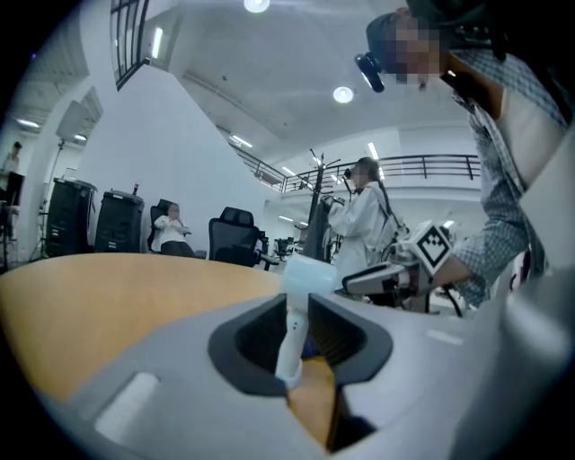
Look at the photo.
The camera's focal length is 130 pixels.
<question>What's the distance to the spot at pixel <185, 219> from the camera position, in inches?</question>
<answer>Roughly 74.2 inches from the viewpoint.</answer>
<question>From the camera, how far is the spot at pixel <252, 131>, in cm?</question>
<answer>Somewhere near 482.6 centimetres.</answer>
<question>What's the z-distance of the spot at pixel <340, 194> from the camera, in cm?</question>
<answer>Somewhere near 356.9 centimetres.</answer>
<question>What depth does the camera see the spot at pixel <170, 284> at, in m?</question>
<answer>About 0.297 metres.</answer>
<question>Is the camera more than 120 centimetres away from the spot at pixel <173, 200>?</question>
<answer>Yes</answer>
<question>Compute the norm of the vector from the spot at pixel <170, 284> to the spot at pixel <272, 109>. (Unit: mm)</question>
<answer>Approximately 5577 millimetres.</answer>
